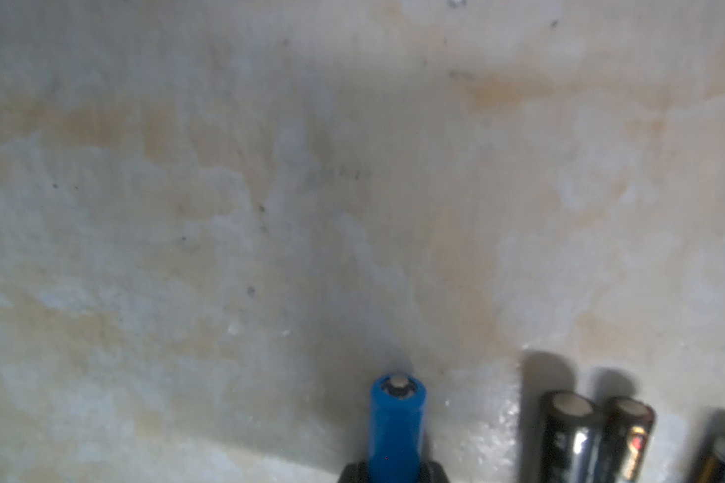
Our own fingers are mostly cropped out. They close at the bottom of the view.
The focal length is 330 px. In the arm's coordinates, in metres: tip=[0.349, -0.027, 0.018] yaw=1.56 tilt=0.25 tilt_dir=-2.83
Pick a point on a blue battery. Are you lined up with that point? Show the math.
Blue battery: pixel (395, 454)
Where the gripper would land: (401, 478)
Error right in the image ≈ -0.001 m
Error up in the image ≈ 0.017 m
Image right, in the arm's axes = (cos(yaw), sin(yaw)) = (cos(1.56), sin(1.56)) = (0.011, 1.000)
Image up, in the arm's axes = (-sin(yaw), cos(yaw)) = (-1.000, 0.011)
Move = error right × image right + error up × image up = -0.001 × (0.011, 1.000) + 0.017 × (-1.000, 0.011) = (-0.017, -0.001) m
Goal = tip + move = (0.349, -0.027) + (-0.017, -0.001) = (0.332, -0.028) m
Length of the move = √((-0.017)² + (-0.001)²) = 0.017 m
Lined up (within 0.02 m)? 0.017 < 0.02, so yes
